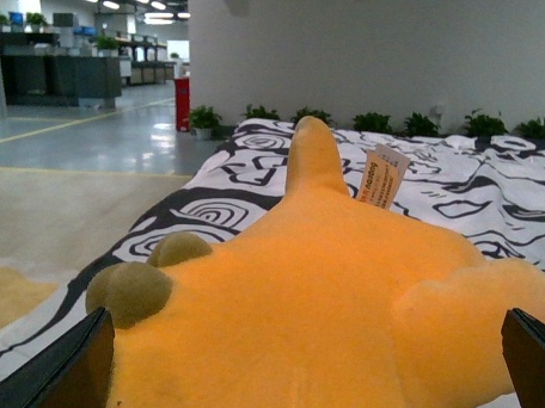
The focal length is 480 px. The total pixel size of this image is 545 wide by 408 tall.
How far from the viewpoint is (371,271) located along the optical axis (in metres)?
0.172

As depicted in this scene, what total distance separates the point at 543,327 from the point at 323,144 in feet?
0.568

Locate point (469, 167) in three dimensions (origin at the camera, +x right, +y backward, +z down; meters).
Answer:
(0.382, -0.930, -0.071)

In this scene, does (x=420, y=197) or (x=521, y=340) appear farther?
(x=420, y=197)

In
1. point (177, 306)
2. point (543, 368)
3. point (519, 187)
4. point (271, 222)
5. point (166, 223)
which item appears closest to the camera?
point (543, 368)

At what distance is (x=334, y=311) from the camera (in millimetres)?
147

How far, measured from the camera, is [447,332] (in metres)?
0.149

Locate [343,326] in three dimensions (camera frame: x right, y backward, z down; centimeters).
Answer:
(2.2, -14.4, 3.7)

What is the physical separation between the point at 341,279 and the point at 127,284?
0.241ft

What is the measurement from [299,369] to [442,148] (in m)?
1.066

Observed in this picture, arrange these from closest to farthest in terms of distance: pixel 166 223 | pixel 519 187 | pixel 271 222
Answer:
pixel 271 222 < pixel 166 223 < pixel 519 187

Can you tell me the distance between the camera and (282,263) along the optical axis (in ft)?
0.519

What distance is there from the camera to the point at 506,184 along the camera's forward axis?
818 mm

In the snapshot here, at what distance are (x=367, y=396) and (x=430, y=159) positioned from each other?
92.4 cm

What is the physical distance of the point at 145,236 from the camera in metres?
0.508

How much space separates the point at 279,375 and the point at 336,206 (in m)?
0.109

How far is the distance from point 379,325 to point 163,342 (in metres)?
0.072

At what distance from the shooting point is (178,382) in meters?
0.109

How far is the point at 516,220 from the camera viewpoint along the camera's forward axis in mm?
648

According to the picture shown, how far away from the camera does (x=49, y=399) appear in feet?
0.247

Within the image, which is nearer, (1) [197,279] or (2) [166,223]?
(1) [197,279]

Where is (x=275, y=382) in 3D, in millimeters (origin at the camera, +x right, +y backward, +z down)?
(1, -120, 46)
